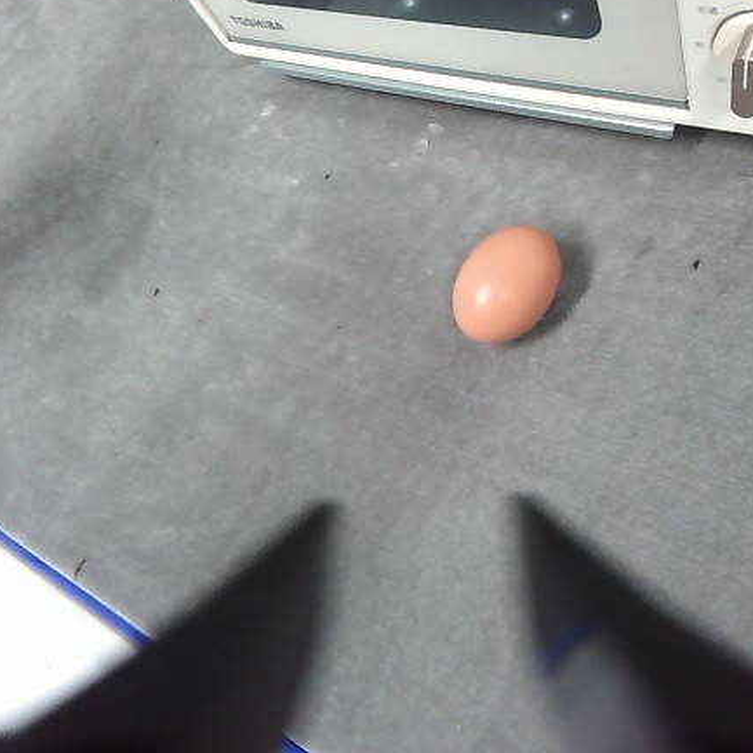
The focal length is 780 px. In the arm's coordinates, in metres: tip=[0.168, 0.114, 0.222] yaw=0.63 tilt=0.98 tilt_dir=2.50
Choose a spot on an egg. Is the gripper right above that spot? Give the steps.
Egg: pixel (510, 284)
Spot straight below the gripper: (644, 689)
Error right in the picture ~ -0.027 m
Error up in the picture ~ 0.156 m
Picture right, in the arm's axes = (cos(yaw), sin(yaw)) = (cos(0.63), sin(0.63)) = (0.808, 0.589)
Picture up, in the arm's axes = (-sin(yaw), cos(yaw)) = (-0.589, 0.808)
Move = error right * picture right + error up * picture up = -0.027 * (0.808, 0.589) + 0.156 * (-0.589, 0.808) = (-0.114, 0.110) m
Goal = tip + move = (0.168, 0.114) + (-0.114, 0.110) = (0.054, 0.224) m
Length of the move = sqrt((-0.114)**2 + 0.110**2) = 0.158 m
Lined up (within 0.02 m)? 0.158 >= 0.02, so no
